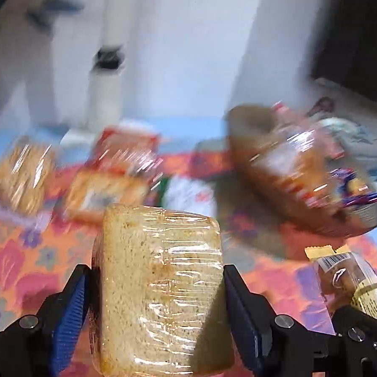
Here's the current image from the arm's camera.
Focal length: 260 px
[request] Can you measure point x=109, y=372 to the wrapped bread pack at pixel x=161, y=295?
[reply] roughly 37 millimeters
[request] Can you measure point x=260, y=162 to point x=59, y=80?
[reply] roughly 313 millimeters
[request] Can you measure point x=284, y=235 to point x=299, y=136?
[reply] roughly 119 millimeters
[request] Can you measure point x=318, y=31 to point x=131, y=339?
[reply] roughly 636 millimeters
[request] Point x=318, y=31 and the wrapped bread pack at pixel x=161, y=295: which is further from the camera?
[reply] point x=318, y=31
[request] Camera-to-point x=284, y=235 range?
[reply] roughly 301 millimeters
